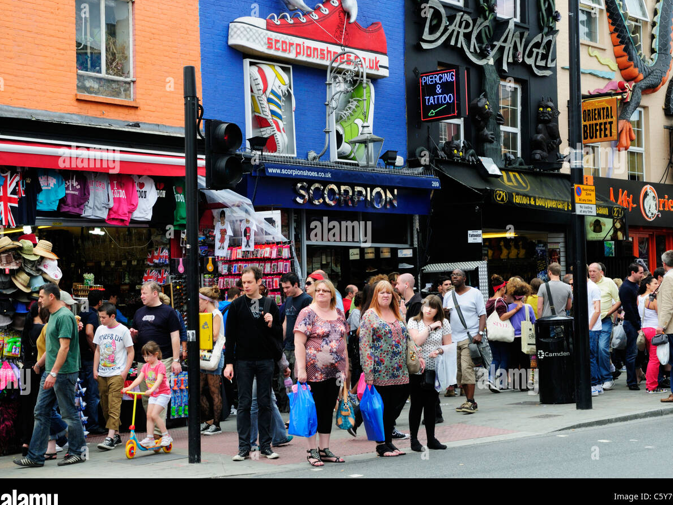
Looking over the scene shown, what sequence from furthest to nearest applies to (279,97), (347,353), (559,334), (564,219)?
(564,219), (279,97), (559,334), (347,353)

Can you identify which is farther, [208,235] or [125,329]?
[208,235]

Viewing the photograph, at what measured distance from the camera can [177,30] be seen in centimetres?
1489

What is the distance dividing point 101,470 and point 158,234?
6.24 meters

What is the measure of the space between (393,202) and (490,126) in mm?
3961

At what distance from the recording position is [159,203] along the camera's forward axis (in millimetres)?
14364

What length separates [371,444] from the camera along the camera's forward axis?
10279 millimetres

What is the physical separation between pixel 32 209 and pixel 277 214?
12.4 feet

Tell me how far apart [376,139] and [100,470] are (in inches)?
378

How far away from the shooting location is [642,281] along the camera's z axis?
1516cm

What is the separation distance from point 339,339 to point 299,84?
871 centimetres

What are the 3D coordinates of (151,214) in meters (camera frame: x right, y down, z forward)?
(-2.91, -0.60, 14.08)

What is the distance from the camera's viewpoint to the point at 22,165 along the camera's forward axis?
12.3 m

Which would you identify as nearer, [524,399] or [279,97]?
[524,399]

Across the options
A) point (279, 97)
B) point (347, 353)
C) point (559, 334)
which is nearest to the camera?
point (347, 353)

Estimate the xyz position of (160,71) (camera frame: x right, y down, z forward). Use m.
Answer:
(-2.88, -2.95, 14.62)

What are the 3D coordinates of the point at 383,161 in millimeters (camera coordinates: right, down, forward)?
(950, -1826, 18025)

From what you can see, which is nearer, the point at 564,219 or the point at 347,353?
the point at 347,353

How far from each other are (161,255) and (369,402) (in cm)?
630

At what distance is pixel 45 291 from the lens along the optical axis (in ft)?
31.5

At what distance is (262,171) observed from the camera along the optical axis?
597 inches

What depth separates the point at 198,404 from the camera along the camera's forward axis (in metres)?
8.99

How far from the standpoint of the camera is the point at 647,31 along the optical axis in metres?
24.7
